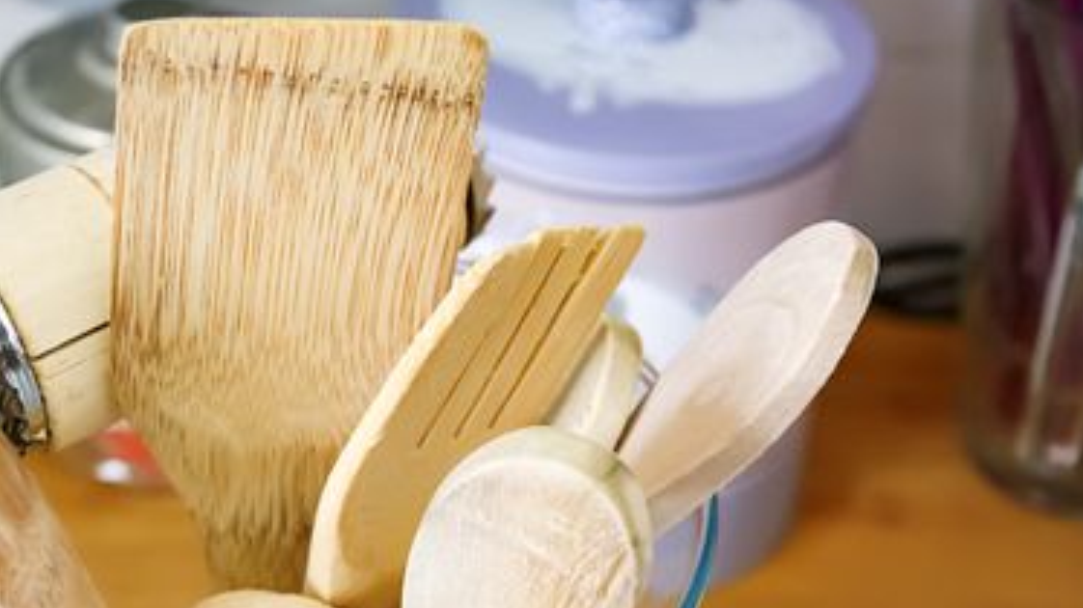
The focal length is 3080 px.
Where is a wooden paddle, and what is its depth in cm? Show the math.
Location: (276, 250)
Edge pixels: (224, 586), (328, 24)
Apparent size = sqrt((328 - 224)^2 + (586 - 24)^2) = 572 px
Actual size ≈ 12.2 cm
Depth = focal length * actual size / apparent size = 3080 * 12.2 / 572 = 65.7 cm
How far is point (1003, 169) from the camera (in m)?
0.972
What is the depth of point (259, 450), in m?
0.688
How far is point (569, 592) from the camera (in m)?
0.605
